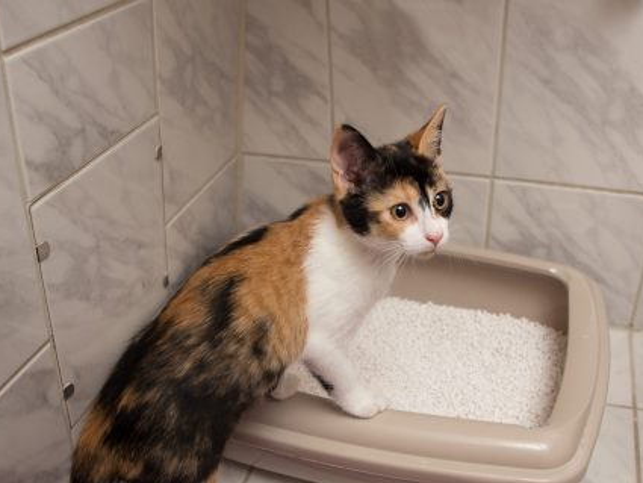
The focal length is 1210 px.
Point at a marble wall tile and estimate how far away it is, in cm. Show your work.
Position in the image: (103, 261)
Opposite edges: (76, 418), (136, 130)
Span in the image = sqrt((136 - 76)^2 + (418 - 130)^2) = 294 px
Actual span ≈ 25.3 cm
Distance from the camera = focal length * actual span / span in the image = 1210 * 25.3 / 294 = 104.1 cm
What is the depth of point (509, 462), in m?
1.026
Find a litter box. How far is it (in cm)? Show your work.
Position in the image: (456, 441)
Opposite edges: (232, 459), (607, 335)
Span in the image = sqrt((607 - 232)^2 + (459 - 335)^2) = 395 px
Actual span ≈ 34.7 cm
Distance from the camera = focal length * actual span / span in the image = 1210 * 34.7 / 395 = 106.3 cm
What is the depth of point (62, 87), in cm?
94.6
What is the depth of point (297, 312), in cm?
100.5
